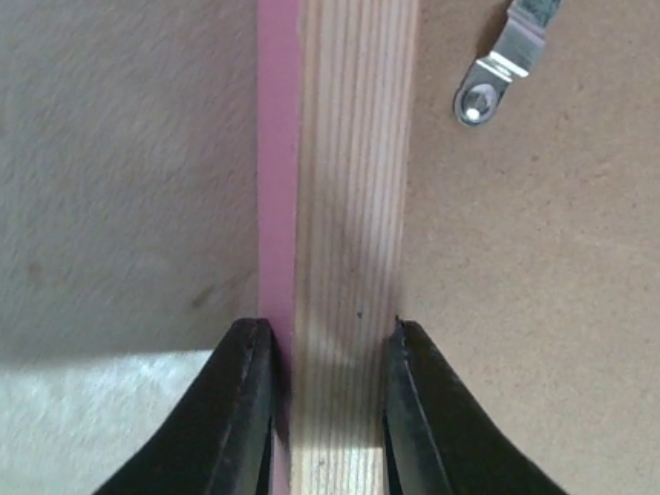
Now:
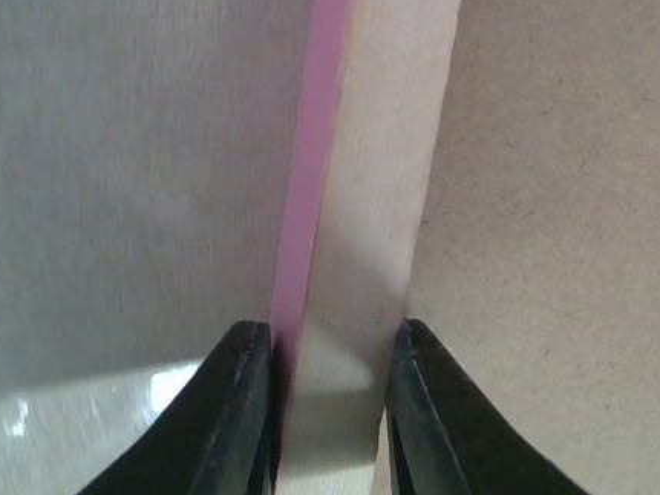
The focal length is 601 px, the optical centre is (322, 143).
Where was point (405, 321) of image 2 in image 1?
on the gripper
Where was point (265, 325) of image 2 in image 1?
on the gripper
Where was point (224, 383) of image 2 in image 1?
on the gripper
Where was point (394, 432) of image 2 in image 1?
on the gripper
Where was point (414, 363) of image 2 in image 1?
on the gripper
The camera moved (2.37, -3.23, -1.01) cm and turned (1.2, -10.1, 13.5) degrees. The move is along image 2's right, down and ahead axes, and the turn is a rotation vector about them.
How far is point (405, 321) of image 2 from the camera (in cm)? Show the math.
Same point in image 1: it moves with the camera, so can't triangulate
Depth ~ 8.7 cm
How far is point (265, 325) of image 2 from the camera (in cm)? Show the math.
Same point in image 1: it moves with the camera, so can't triangulate
Depth ~ 9.0 cm
